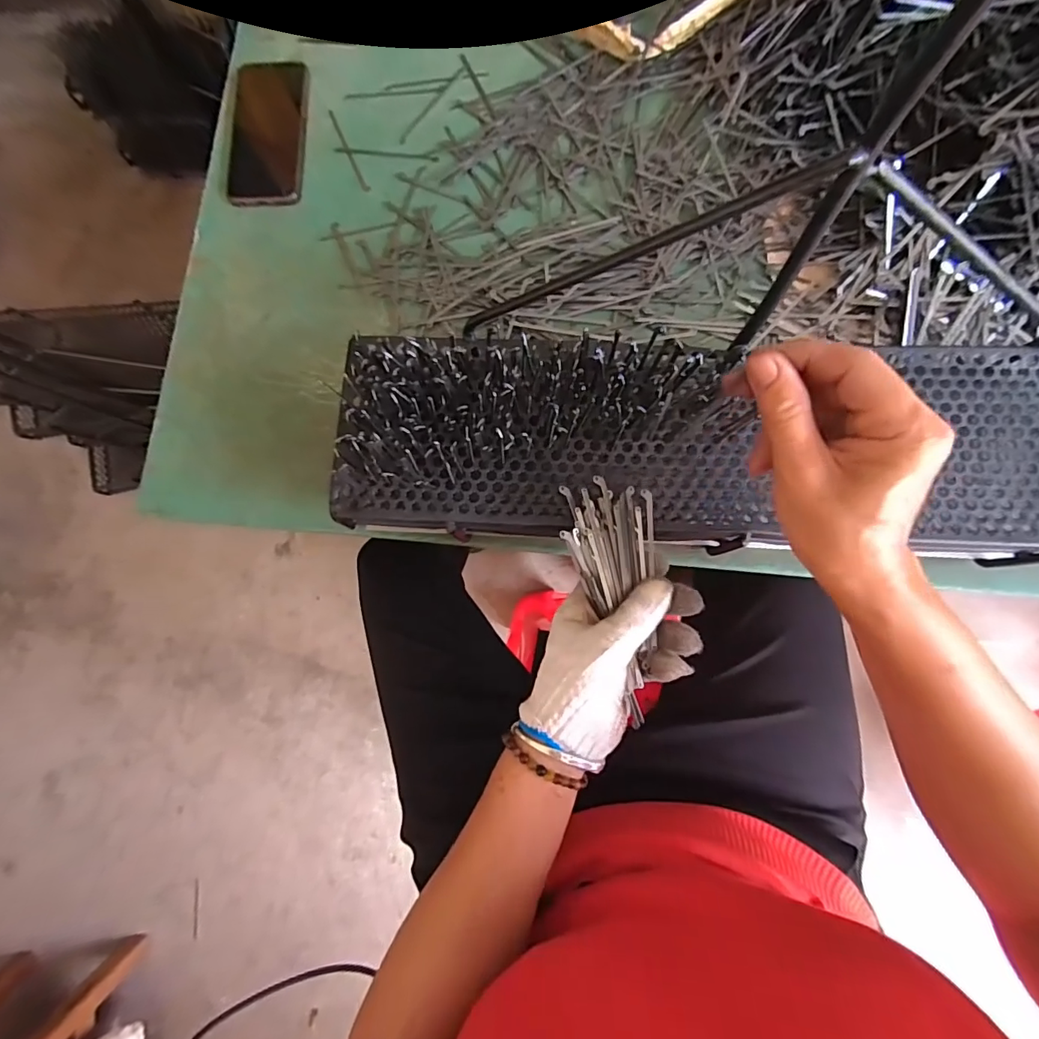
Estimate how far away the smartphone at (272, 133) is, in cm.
50.3
